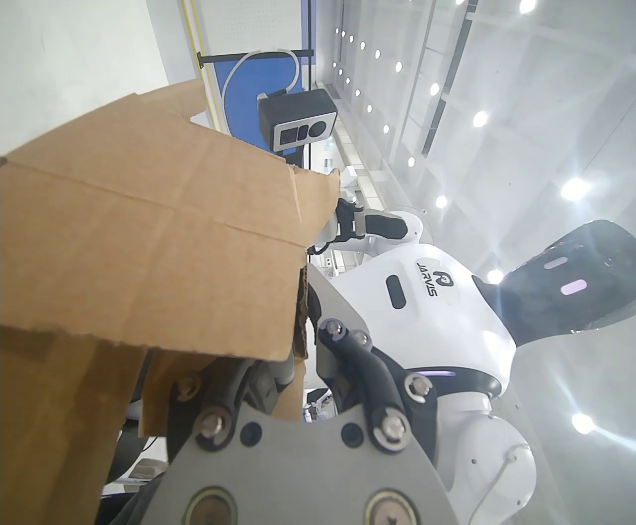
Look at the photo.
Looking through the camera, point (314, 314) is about 0.10 m away.
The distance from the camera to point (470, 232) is 4.31 m.
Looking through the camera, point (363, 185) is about 6.17 m away.
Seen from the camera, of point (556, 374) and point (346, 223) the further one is point (556, 374).
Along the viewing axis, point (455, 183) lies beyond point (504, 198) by 0.79 m.
